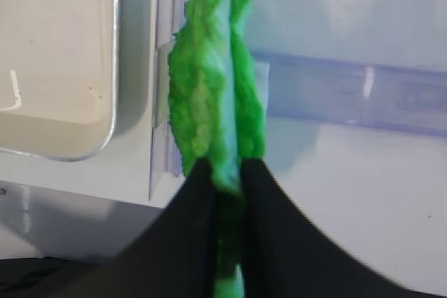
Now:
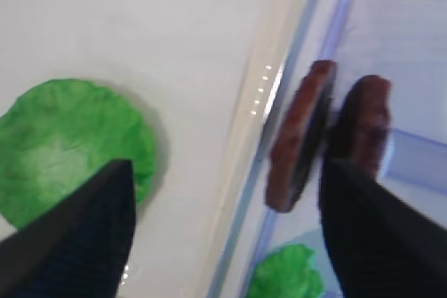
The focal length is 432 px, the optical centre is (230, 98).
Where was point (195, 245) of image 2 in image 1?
[91, 32]
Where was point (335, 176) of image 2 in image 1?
on the gripper
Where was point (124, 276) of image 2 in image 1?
[14, 94]
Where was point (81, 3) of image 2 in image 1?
out of view
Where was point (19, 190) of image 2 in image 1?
out of view
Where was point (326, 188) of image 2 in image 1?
on the gripper
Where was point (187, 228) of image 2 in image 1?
[71, 9]
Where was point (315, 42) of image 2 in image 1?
out of view
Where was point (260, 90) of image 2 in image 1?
out of view
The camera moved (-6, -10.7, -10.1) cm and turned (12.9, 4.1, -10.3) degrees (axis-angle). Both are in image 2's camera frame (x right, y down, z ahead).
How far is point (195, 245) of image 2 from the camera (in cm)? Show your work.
Match in image 1: (91, 32)
Lens distortion: small
With the camera's turn undone = (91, 32) rotated by (-12.9, -4.1, 10.3) degrees = (64, 102)
Disparity in y = 102 - 245 = -143 px
Pixels from centre = 102 - 98 = 4 px
Depth = (focal length * move down - pixels from centre * move ahead) / disparity = (432 * (-10.7) - 4 * (-10.1)) / (-143) = (-4622.4 - (-40.4)) / (-143) = -4582 / (-143) = 32.0 cm
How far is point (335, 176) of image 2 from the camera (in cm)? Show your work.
Match in image 1: it moves with the camera, so can't triangulate
Depth by eye: about 10.9 cm
